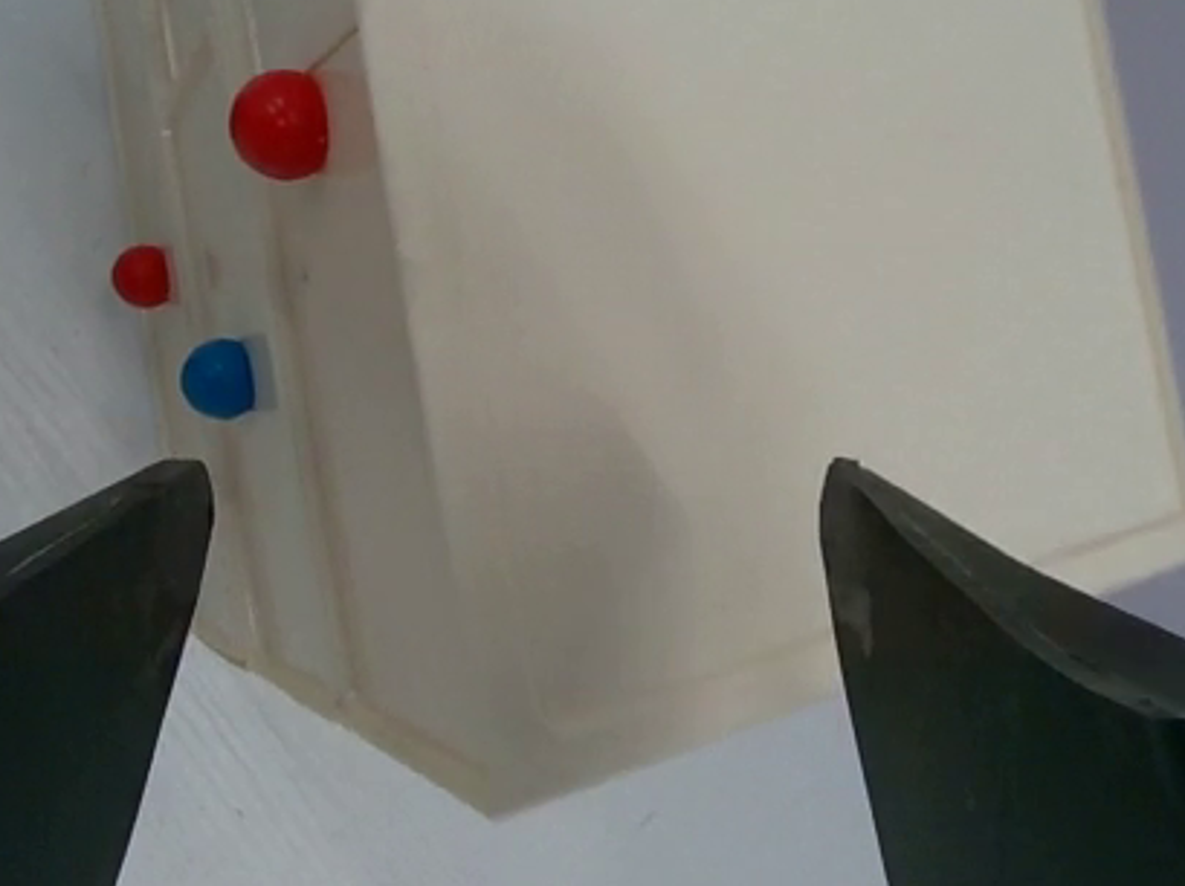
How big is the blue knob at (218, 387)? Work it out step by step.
Physical span ~ 1.7 cm
Edges: (218, 340), (218, 418)
Span in pixels = 418 - 340 = 78 px
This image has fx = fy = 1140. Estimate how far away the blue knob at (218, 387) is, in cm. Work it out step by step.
Distance = focal length * physical span / span in pixels = 1140 * 1.7 / 78 = 24.8 cm
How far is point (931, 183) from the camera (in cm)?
22.5
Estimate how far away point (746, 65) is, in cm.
20.6
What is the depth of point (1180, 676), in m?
0.08
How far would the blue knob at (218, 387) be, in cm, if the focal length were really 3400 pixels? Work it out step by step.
Distance = focal length * physical span / span in pixels = 3400 * 1.7 / 78 = 74.1 cm
